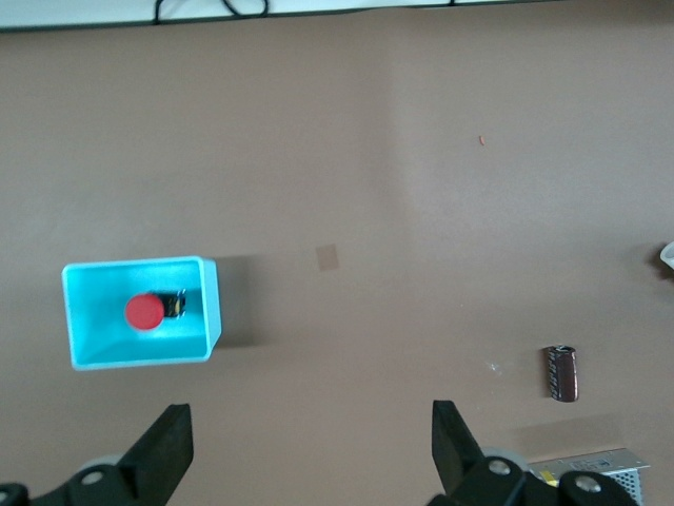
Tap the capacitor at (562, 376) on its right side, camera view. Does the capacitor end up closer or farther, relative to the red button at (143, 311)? closer
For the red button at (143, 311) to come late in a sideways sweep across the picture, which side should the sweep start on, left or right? right
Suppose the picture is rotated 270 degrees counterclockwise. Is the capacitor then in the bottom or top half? bottom
